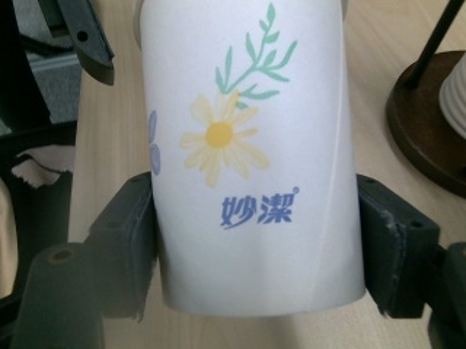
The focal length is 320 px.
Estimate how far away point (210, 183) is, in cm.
6.1
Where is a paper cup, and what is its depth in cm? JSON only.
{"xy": [245, 70], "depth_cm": 5.9}
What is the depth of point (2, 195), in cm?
26.2
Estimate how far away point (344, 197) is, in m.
0.064
